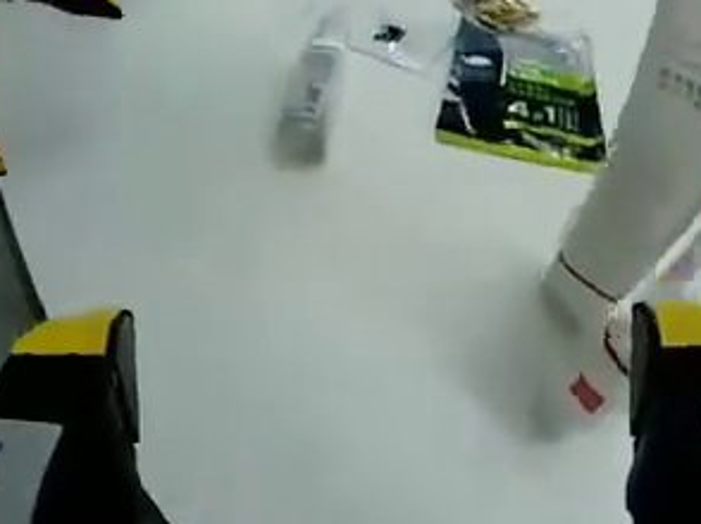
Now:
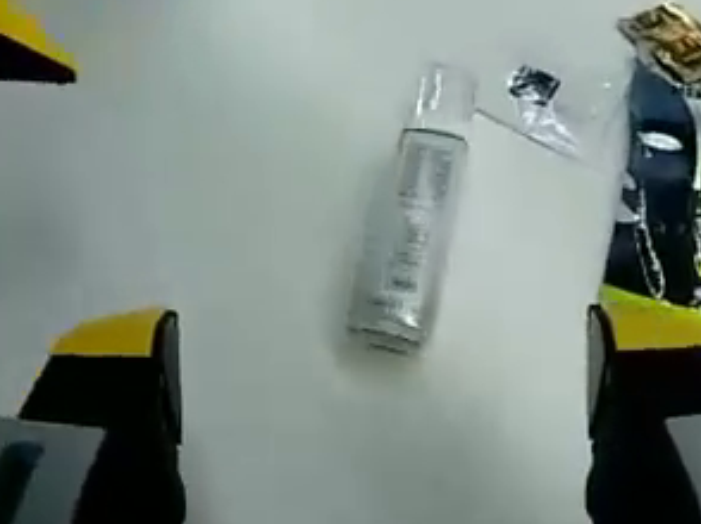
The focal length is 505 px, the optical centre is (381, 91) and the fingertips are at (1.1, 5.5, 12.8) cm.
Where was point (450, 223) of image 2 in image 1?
[334, 88]
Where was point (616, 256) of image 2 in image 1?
[445, 118]
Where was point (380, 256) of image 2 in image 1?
[295, 101]
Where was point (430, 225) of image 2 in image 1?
[324, 88]
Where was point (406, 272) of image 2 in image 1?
[310, 106]
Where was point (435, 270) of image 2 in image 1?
[327, 112]
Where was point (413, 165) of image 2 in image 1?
[312, 65]
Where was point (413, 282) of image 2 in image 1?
[314, 110]
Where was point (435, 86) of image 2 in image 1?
[324, 32]
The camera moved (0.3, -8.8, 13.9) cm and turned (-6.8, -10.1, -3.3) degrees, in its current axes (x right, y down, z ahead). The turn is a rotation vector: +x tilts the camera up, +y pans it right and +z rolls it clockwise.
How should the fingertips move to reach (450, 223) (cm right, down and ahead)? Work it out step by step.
Match in image 1: (334, 88)
Lens distortion: small
With the camera's turn undone = (334, 88) rotated by (6.8, 10.1, 3.3) degrees = (425, 27)
Shift in y = 27 - 223 = -196 px
Pixels from centre = 27 - 91 = -64 px
Depth = (focal length · move down - pixels from centre · move ahead) / shift = (505 · (-8.8) - (-64) · 13.9) / (-196) = (-4444 - (-889.6)) / (-196) = -3554.4 / (-196) = 18.1 cm
Right of the camera ≈ 2.5 cm
Down from the camera ≈ 4.9 cm
Offset = (right, down, depth) - fingertips = (2.5, 4.9, 18.1) - (1.1, 5.5, 12.8) = (1.4, -0.6, 5.3) cm
Between the fingers? no
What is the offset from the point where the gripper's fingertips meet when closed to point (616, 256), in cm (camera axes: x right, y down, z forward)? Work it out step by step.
Match in image 1: (445, 118)
Lens distortion: too large to triangulate
Estimated depth ≈ 18.9 cm
Right of the camera ≈ 9.9 cm
Down from the camera ≈ 7.0 cm
Offset = (right, down, depth) - fingertips = (9.9, 7.0, 18.9) - (1.1, 5.5, 12.8) = (8.8, 1.5, 6.1) cm
Between the fingers? no
